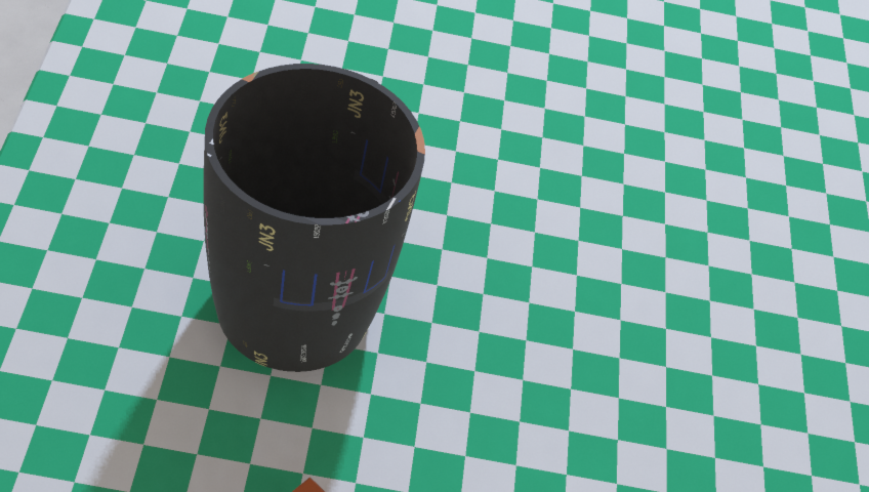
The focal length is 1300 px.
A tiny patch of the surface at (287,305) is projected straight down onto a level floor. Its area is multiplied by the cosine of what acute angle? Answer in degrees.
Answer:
86 degrees
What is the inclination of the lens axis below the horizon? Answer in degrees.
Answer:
50 degrees
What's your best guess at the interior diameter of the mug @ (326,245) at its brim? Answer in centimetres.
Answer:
8.0 cm
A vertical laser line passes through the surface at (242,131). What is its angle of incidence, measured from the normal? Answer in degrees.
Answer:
89 degrees
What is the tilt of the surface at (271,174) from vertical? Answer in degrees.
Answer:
4 degrees
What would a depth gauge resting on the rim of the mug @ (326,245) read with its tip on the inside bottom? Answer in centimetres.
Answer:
10.7 cm
